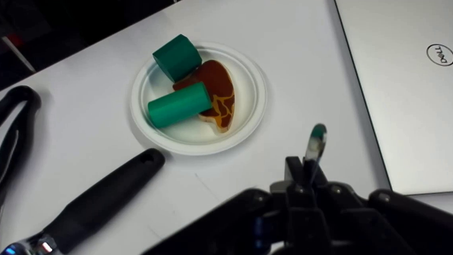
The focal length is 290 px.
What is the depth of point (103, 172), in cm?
29.8
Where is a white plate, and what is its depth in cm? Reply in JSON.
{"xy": [190, 137], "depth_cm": 31.7}
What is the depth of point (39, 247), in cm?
23.5
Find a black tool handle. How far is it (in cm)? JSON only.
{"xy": [90, 211], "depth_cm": 25.8}
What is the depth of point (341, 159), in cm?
32.5
